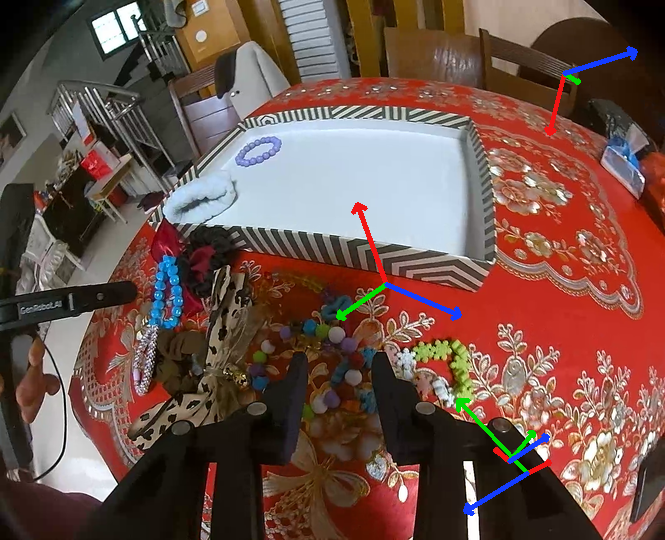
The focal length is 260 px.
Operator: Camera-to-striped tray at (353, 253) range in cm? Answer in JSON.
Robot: {"answer_cm": 16.8}
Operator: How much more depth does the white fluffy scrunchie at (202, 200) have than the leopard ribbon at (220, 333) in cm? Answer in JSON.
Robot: {"answer_cm": 7.9}
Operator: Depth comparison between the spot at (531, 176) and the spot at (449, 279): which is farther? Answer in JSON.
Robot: {"answer": "spot at (531, 176)"}
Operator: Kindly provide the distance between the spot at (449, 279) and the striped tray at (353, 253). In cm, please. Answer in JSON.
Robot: {"answer_cm": 6.7}
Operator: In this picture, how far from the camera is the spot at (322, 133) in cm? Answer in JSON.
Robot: {"answer_cm": 29.7}
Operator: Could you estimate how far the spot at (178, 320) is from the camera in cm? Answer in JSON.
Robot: {"answer_cm": 19.0}
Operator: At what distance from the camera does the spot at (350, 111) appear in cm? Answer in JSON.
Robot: {"answer_cm": 27.1}
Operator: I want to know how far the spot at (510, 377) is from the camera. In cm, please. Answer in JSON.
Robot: {"answer_cm": 13.1}
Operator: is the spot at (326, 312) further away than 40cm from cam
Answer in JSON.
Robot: {"answer": false}
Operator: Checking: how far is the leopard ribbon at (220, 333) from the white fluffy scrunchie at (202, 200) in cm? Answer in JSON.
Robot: {"answer_cm": 16.5}
